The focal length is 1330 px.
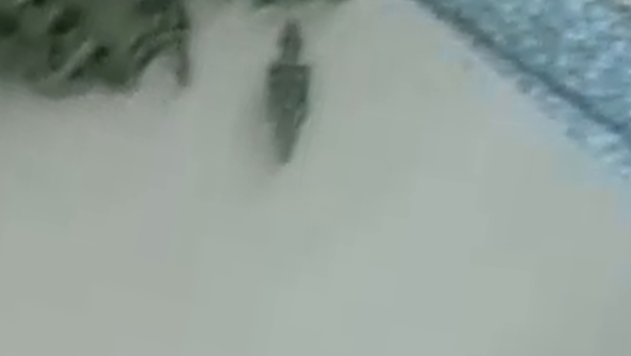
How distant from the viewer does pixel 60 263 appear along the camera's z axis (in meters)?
0.605

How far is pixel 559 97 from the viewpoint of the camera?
2.049ft

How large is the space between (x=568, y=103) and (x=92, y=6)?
22.4 cm

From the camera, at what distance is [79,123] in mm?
612

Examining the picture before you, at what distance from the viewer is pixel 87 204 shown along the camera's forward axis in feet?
2.000

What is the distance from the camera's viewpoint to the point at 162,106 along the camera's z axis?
614 mm

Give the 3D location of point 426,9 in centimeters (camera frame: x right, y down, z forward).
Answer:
(5.3, -8.0, 64.1)

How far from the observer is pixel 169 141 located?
24.10 inches

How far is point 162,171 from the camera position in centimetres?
61.1

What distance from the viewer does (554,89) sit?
0.626 metres

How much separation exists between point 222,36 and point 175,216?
0.086 meters

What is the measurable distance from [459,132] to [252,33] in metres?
0.106

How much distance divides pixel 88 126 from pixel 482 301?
0.196 m

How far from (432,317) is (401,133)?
0.277ft

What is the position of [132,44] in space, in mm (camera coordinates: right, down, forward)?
(-84, -61, 608)

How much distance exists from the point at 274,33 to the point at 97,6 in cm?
8.2

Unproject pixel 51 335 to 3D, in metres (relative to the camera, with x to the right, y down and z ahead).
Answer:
(-0.120, 0.071, 0.598)

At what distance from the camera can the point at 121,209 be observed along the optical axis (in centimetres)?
61.1
